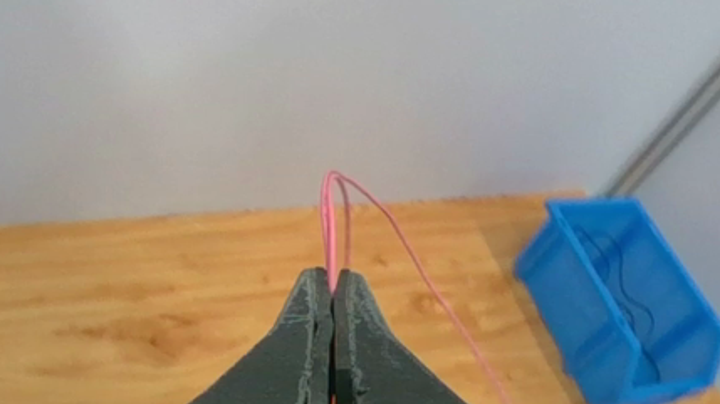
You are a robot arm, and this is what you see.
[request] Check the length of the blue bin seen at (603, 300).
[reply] Approx. 26.1 centimeters.
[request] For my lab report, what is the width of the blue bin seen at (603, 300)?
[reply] Approx. 18.3 centimeters.
